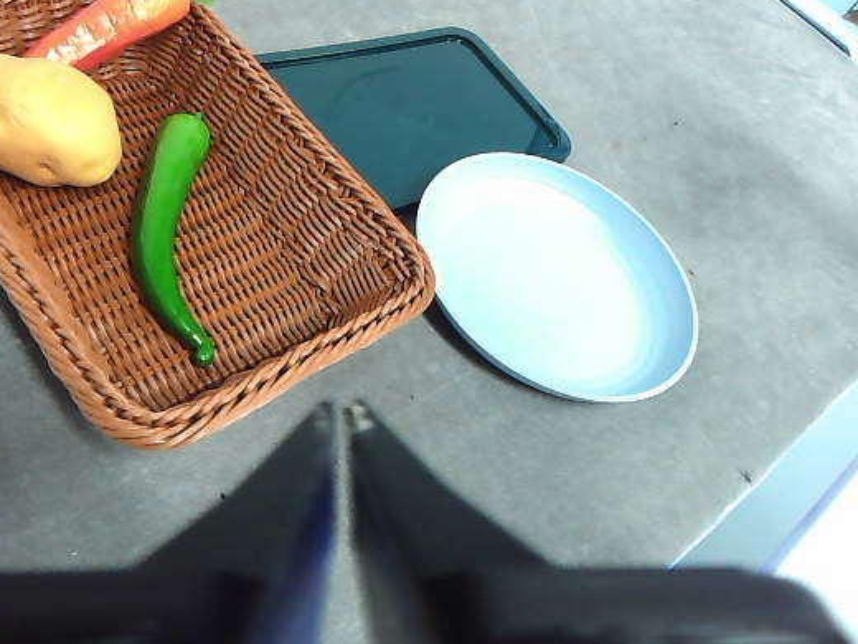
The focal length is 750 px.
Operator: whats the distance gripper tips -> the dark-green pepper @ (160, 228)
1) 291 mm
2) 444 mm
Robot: 1
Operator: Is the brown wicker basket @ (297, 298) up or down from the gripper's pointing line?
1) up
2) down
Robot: 2
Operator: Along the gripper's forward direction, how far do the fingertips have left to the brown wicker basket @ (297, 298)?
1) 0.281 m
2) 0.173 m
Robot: 1
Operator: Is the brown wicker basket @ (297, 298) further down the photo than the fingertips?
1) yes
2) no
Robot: 2
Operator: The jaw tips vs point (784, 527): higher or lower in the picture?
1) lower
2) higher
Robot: 2
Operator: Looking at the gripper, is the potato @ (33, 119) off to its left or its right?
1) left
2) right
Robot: 1
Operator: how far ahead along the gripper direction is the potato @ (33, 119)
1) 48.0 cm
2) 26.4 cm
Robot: 2
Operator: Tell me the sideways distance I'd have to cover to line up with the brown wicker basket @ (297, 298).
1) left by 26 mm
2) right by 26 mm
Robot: 1
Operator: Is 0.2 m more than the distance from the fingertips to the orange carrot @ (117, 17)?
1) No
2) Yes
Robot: 1
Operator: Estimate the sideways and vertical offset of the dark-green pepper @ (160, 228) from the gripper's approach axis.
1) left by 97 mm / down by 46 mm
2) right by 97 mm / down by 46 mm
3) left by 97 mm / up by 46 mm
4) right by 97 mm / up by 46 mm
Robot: 1
